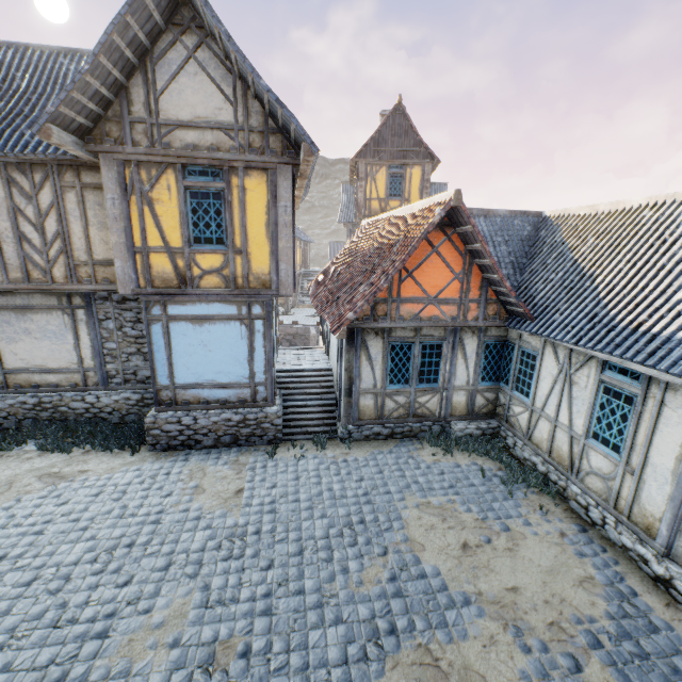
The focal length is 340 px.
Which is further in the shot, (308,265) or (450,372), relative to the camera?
(308,265)

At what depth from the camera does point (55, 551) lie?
5.88 m

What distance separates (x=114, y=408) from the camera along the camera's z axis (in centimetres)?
994

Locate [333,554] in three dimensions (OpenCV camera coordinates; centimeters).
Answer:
(-14, 373, 595)

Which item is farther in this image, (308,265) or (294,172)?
(308,265)

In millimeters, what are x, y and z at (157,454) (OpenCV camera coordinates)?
(-4675, 2886, 8672)

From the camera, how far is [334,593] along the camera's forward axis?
17.4 ft

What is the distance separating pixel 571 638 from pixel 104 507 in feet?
27.2

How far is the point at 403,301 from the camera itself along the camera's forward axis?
8.23 m

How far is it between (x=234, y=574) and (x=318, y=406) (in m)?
5.11

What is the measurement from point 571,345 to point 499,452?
332 cm

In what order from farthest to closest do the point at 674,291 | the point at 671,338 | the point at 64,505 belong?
the point at 64,505 → the point at 674,291 → the point at 671,338

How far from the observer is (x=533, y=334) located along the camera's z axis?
796 centimetres

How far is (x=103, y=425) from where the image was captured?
31.4 ft

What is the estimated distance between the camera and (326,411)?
33.1ft

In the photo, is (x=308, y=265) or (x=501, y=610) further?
(x=308, y=265)

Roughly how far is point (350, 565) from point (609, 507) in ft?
16.6

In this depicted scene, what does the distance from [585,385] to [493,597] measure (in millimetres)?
4434

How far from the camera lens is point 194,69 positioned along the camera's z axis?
708 cm

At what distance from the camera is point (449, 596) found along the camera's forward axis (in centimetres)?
529

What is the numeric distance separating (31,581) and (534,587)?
7.96 metres

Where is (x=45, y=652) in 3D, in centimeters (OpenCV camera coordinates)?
(-384, 405, 443)

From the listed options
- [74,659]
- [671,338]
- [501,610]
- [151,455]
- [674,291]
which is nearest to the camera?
[74,659]
